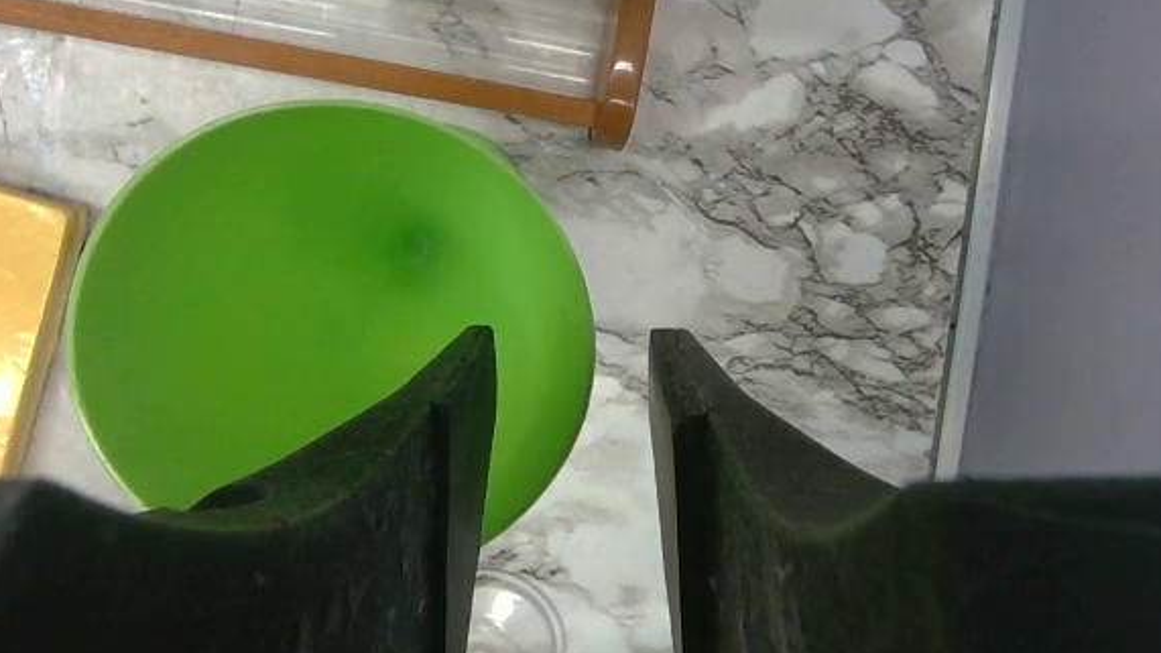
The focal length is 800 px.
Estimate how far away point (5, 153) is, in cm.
27.0
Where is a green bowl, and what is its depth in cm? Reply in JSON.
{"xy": [273, 277], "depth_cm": 14.7}
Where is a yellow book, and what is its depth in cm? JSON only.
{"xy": [17, 239], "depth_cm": 26.2}
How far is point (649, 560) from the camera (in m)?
0.32
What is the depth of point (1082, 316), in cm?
30.8
